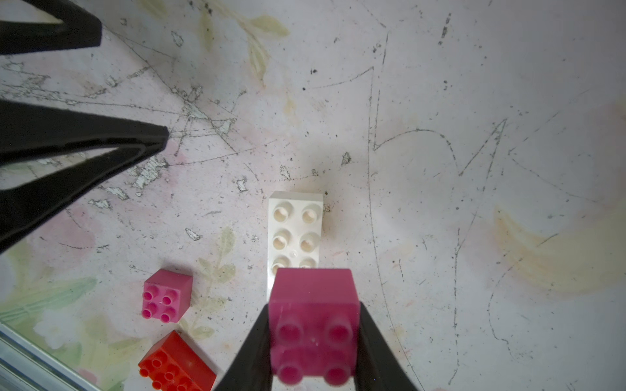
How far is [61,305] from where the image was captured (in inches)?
8.40

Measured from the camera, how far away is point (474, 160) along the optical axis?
174 millimetres

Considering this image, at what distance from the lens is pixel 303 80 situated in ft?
0.55

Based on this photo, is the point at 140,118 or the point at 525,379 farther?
the point at 525,379

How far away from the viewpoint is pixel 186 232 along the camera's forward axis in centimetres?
19.4

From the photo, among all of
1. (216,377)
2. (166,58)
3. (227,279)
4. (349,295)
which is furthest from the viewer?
(216,377)

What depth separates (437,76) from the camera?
0.534 feet

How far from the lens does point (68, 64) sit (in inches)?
6.68

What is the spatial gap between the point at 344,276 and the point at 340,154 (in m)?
0.11

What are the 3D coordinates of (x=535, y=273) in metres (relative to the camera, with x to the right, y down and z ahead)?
(0.196, 0.067, 0.191)

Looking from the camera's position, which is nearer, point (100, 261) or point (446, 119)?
point (446, 119)

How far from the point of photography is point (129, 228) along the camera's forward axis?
195mm

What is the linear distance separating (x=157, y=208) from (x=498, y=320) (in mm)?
321

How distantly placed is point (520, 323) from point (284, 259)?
0.23 metres

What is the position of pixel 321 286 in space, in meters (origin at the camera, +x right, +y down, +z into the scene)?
(0.004, 0.034, 0.084)

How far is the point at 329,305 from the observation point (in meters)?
0.07

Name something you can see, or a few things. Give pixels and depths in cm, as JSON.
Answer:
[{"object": "pink square brick", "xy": [313, 321], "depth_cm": 7.6}, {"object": "white brick", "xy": [294, 230], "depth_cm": 12.7}]

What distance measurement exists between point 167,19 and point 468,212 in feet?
0.90
